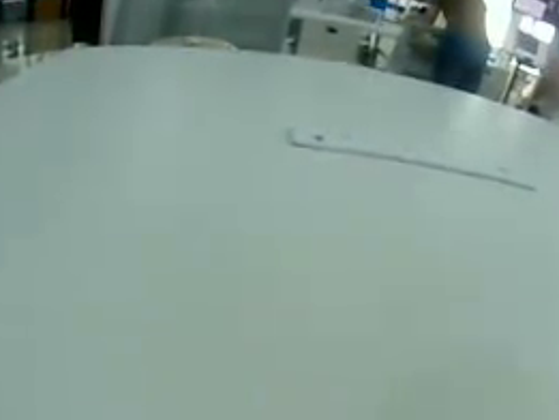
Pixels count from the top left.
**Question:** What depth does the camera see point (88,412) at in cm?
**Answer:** Close to 16.1 cm.

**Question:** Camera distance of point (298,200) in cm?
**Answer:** Close to 34.4 cm.

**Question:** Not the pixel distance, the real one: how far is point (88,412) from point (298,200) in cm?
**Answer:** That's roughly 22.3 cm.

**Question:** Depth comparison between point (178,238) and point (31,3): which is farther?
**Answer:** Point (31,3).

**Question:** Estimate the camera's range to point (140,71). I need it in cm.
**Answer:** Close to 68.2 cm.

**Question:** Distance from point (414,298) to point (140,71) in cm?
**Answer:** That's roughly 59.3 cm.

